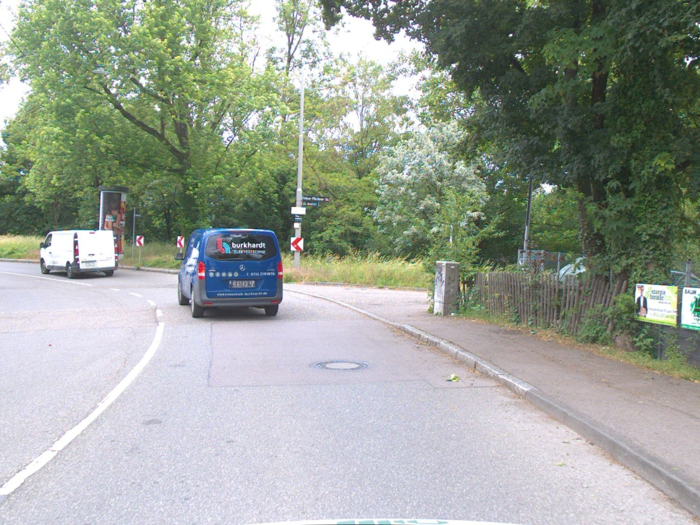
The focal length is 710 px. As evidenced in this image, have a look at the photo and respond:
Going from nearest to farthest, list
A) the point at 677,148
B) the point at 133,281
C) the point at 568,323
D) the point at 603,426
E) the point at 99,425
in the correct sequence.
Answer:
1. the point at 603,426
2. the point at 99,425
3. the point at 677,148
4. the point at 568,323
5. the point at 133,281

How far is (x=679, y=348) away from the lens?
896 cm

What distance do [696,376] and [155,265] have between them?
101ft

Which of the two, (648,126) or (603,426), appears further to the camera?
(648,126)

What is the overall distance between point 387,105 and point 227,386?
108 feet

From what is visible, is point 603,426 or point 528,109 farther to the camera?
point 528,109

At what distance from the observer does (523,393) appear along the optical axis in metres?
7.21

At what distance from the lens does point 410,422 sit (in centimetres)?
614

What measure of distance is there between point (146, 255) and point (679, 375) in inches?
1342

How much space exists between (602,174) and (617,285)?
2465 millimetres

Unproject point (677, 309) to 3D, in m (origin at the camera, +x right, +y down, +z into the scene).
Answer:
(4.25, 0.58, 9.14)

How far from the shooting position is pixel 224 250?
14136mm

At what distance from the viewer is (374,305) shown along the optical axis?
1745 cm

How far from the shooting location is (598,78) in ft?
39.6

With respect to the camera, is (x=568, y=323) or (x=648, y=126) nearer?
(x=648, y=126)

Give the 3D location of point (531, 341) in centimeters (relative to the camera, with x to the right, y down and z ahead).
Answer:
(265, 110, 1029)

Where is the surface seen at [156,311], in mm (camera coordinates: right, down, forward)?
(-4506, 1094, 16499)

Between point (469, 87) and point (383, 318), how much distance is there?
4753mm

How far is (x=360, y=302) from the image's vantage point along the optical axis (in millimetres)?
18450

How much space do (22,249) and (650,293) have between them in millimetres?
42755

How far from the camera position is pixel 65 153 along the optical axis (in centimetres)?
3450

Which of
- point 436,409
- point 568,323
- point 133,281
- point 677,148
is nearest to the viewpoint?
point 436,409

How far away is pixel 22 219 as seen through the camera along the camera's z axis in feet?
188
